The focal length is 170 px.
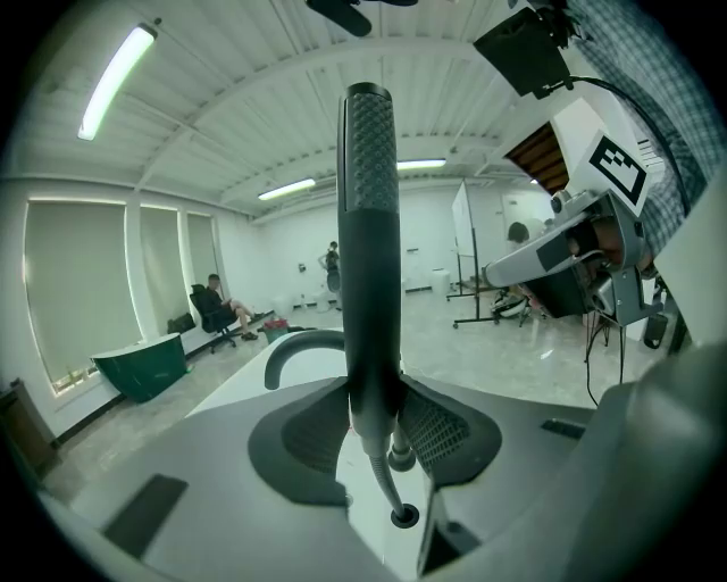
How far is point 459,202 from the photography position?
2.057 metres

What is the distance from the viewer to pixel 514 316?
74.47 inches

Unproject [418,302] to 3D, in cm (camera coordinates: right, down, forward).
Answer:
(99.4, 26.6, 335.7)

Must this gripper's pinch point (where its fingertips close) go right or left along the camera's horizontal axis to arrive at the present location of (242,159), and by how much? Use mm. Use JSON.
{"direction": "left", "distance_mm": 1976}

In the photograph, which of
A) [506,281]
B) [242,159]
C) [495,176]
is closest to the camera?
[506,281]

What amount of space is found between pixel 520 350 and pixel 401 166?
316.0 cm

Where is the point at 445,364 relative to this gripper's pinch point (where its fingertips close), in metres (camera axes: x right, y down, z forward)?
(0.665, 0.601, 1.256)

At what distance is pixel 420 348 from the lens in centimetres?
171.4

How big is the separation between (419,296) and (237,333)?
3845mm

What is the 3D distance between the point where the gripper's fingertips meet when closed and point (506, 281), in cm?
13.1

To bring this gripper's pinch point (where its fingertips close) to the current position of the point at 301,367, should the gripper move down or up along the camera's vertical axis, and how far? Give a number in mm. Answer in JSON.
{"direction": "down", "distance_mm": 448}

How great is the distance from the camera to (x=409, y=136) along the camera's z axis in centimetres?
223.1

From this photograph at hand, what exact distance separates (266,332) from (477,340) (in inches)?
95.32

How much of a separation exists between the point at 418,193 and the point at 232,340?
4.962 metres

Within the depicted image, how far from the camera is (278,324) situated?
1.960m

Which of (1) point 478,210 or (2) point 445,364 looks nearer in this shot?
(2) point 445,364

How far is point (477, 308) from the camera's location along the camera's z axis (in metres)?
1.925

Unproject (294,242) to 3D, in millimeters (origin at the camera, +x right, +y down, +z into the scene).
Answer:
(-1946, -1237, 4231)

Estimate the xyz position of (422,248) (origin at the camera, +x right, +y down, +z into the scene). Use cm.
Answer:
(131.1, -102.2, 408.4)

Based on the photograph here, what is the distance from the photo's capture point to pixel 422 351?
1.637 meters

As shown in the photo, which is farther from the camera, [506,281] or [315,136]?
[315,136]

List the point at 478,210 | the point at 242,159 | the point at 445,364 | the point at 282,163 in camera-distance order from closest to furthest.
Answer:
the point at 445,364, the point at 242,159, the point at 282,163, the point at 478,210

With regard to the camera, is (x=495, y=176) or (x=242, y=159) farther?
(x=495, y=176)

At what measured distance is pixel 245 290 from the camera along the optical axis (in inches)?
141.16

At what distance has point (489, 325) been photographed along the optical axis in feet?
6.067

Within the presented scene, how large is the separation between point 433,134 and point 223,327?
4733 millimetres

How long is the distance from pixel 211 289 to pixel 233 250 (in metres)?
1.377
